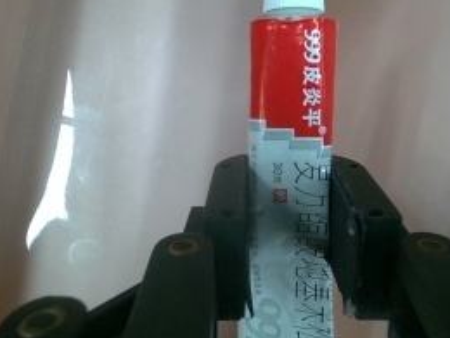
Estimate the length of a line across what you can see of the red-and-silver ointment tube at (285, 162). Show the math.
Real size ≈ 2.0 cm
Edge pixels: (252, 162), (329, 163)
Apparent size = √((329 - 252)² + (163 - 162)²) = 77 px
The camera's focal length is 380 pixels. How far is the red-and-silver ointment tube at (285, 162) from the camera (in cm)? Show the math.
Distance from the camera = focal length × real size / apparent size = 380 × 2.0 / 77 = 9.9 cm
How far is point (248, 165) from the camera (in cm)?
10.1
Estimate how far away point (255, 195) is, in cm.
9.7
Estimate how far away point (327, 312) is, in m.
0.095
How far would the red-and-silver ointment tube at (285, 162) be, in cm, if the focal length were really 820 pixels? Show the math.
Distance from the camera = focal length × real size / apparent size = 820 × 2.0 / 77 = 21.3 cm
